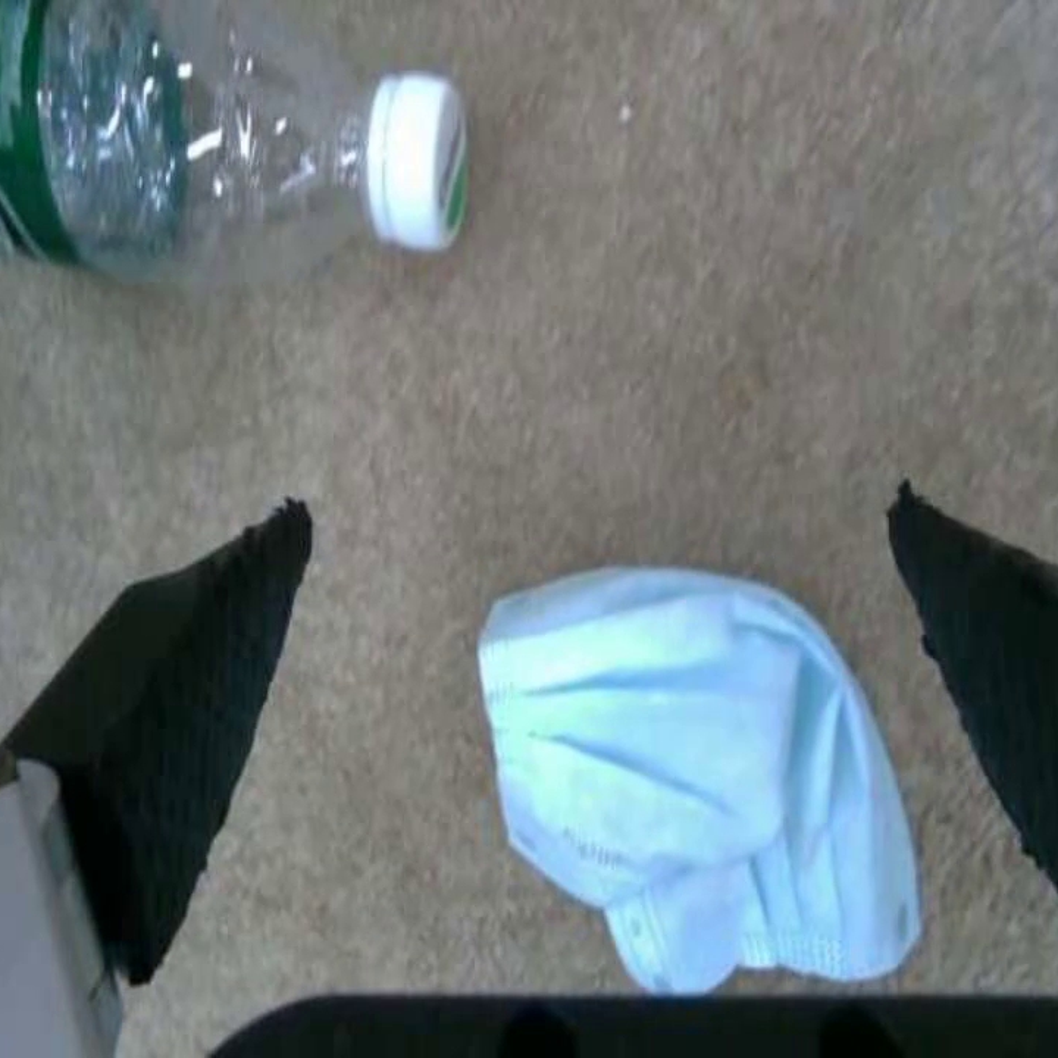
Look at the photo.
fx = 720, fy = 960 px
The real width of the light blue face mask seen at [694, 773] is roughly 10.5 centimetres.
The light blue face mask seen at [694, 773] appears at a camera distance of 18.4 centimetres.
